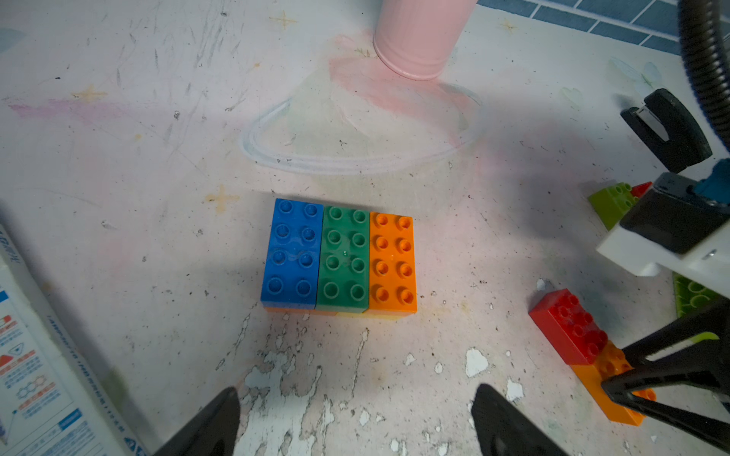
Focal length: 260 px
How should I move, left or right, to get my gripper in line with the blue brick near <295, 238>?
left
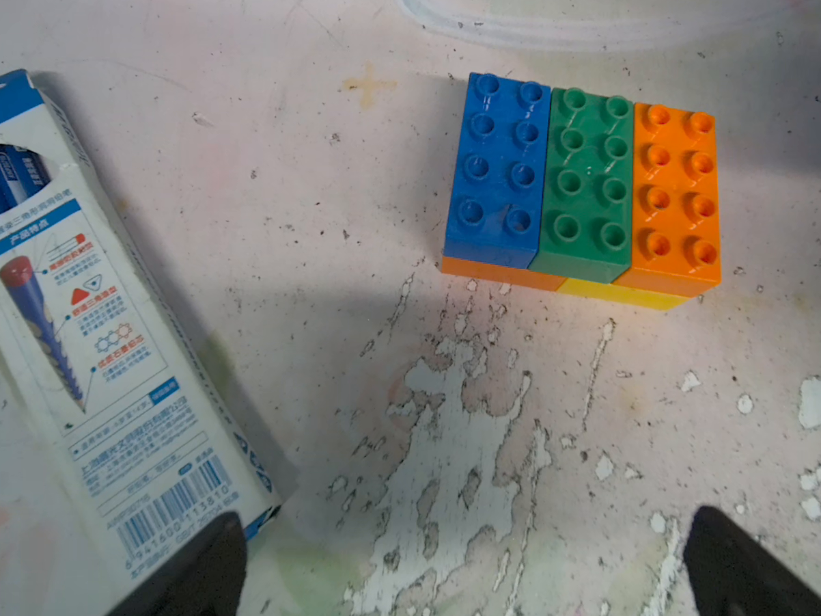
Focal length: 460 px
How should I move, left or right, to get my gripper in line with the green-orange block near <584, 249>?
right
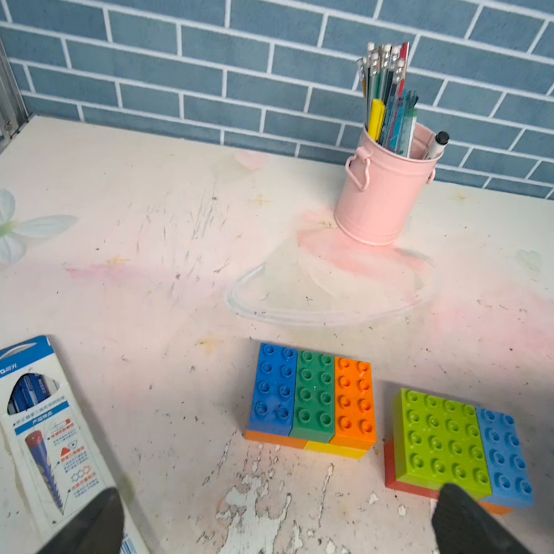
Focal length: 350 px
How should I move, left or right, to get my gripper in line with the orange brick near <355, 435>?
right
